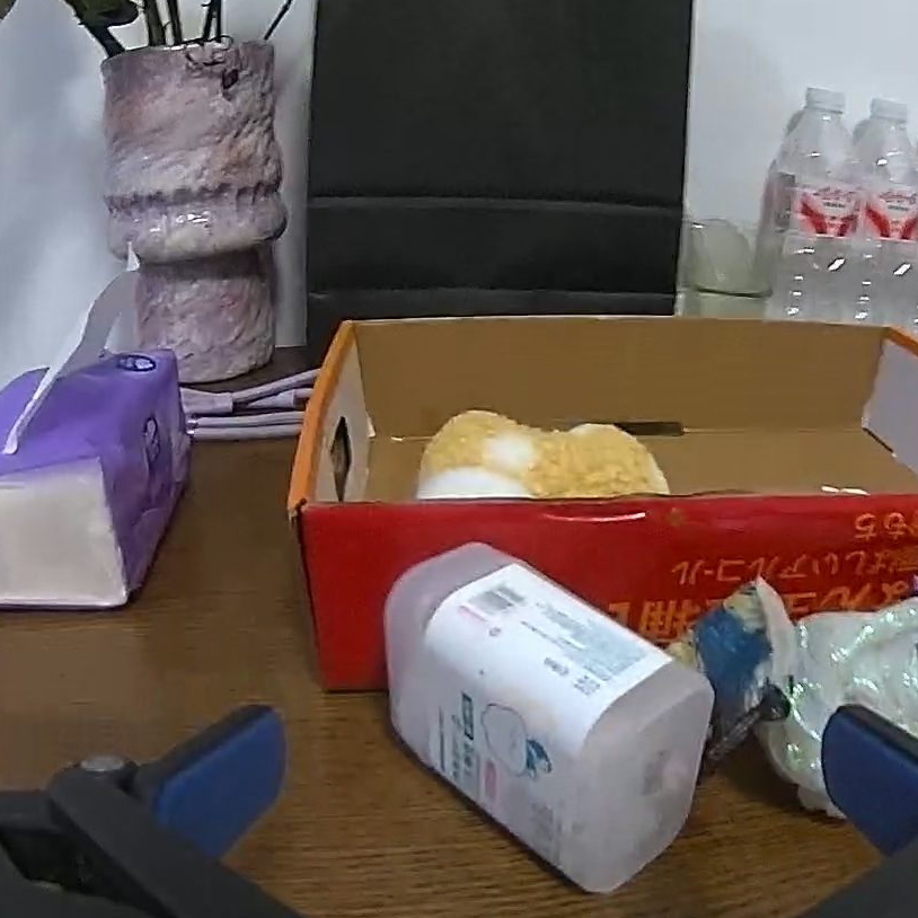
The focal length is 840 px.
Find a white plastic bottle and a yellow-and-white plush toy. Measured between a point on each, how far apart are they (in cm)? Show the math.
White plastic bottle: at (554, 709), depth ≈ 18.9 cm
Yellow-and-white plush toy: at (543, 458), depth ≈ 33.0 cm
Gap in the image plane ≈ 6.6 cm
Depth gap = 33.0 − 18.9 = 14.1 cm
Distance = √(gap in the image plane² + depth gap²) = √(6.6² + 14.1²) = 15.6 cm
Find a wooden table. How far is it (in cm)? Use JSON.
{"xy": [1, 709], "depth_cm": 25.0}
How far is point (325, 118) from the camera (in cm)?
48.9
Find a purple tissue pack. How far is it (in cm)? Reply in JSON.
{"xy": [46, 495], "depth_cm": 28.1}
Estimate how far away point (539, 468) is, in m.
0.327
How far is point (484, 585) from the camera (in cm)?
22.2
